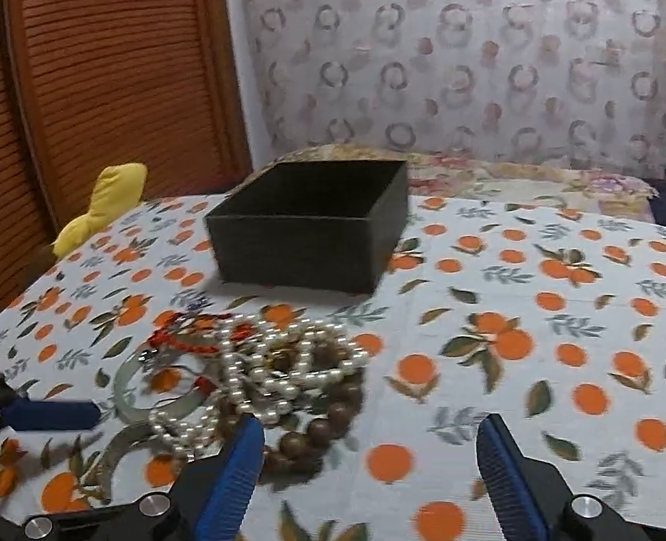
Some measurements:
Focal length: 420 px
[request] Which has the larger distance to the camera, the patterned curtain at column 462, row 26 or the box at column 310, row 231? Reply in plain English.
[reply] The more distant is the patterned curtain.
[request] Give the depth of the surface at column 204, row 44 relative to the camera. Round it. Reply in plain English.
[reply] I'd estimate 48 inches.
[request] Is the surface at column 656, row 290 farther from the camera than the surface at column 603, row 13?
[reply] Nope.
[request] How far is the surface at column 299, row 375 from where the picture was taken? Round it. Reply in plain English.
[reply] I'd say 8 inches.
